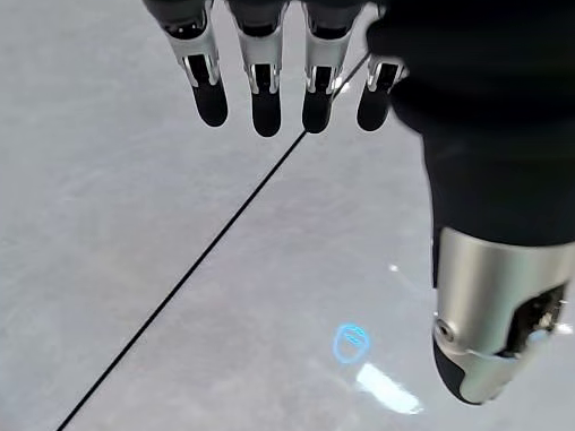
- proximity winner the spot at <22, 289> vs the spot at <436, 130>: The spot at <436, 130>
